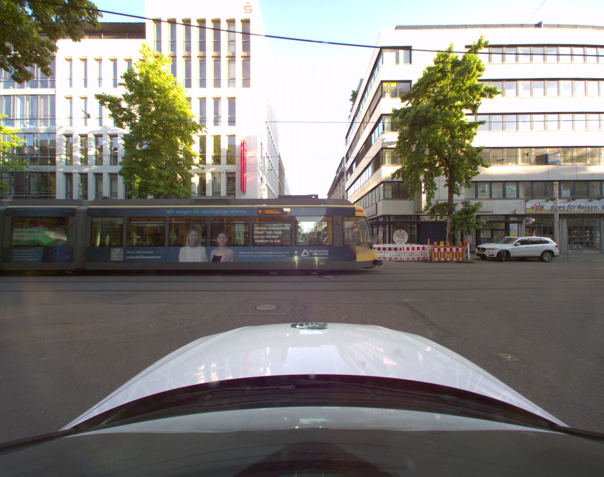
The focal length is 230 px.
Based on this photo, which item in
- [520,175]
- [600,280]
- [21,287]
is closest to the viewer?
[21,287]

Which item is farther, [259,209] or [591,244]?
[591,244]

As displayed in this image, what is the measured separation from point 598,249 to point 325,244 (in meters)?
28.5

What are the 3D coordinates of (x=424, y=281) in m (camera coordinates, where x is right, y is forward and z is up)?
(4.21, 8.04, -1.56)

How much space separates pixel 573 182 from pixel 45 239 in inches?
1480

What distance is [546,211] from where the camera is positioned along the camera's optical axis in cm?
2039

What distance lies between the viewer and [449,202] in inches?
653

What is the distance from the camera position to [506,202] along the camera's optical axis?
20.4m

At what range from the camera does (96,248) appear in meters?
9.56

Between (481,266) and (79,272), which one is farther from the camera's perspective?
(481,266)

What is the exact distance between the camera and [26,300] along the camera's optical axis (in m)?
5.91

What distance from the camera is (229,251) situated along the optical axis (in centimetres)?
959

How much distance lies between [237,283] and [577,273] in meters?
13.9

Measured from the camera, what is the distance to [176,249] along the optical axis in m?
9.56

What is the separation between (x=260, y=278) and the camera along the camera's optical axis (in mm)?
8830

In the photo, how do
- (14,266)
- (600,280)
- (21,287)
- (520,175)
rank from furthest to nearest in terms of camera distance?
(520,175), (14,266), (600,280), (21,287)

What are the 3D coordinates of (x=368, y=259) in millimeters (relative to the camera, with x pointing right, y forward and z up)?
(2693, 9856, -968)

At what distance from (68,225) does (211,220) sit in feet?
28.5

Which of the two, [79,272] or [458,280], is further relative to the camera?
[79,272]

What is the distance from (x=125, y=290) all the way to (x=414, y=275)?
10224mm

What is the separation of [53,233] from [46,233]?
19 cm

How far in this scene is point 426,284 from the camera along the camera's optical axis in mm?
7587

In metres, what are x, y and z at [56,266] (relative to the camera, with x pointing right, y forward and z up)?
(-10.56, 9.55, -1.21)
